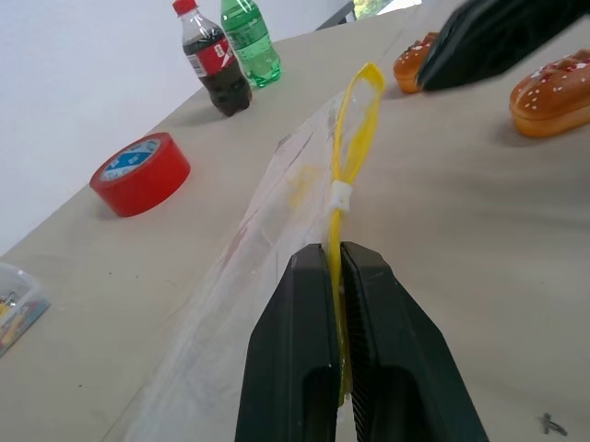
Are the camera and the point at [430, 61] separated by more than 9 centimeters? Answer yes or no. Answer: Yes
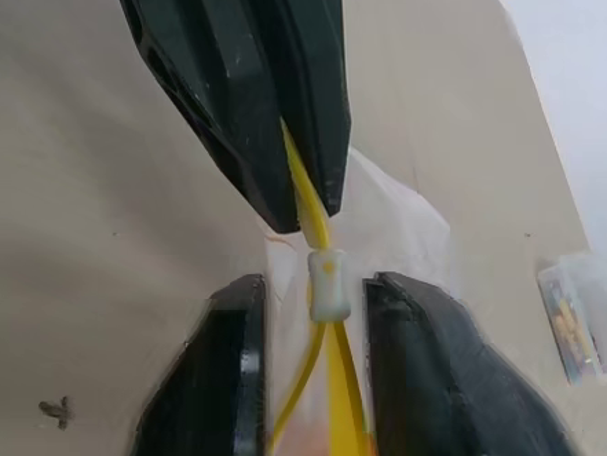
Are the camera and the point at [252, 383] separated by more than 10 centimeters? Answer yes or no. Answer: No
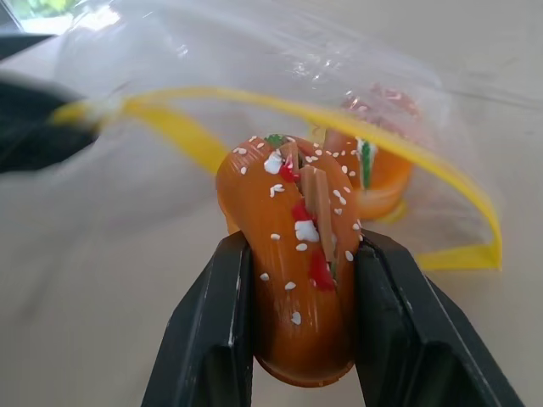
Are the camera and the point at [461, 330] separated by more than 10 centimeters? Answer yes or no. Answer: No
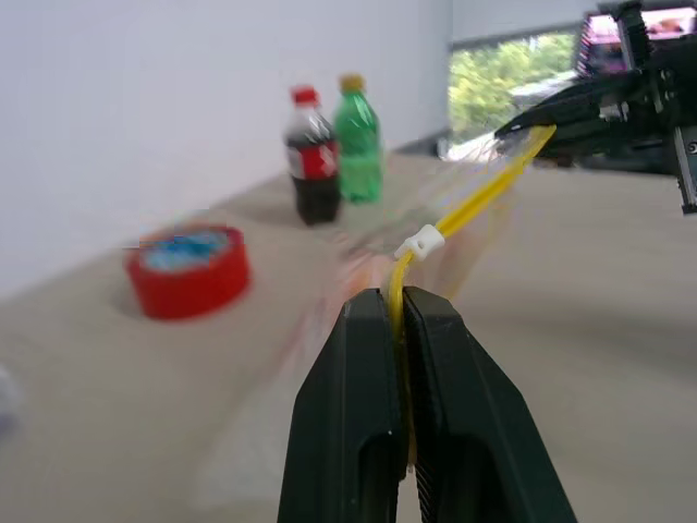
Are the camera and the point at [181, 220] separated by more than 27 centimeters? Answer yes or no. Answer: Yes
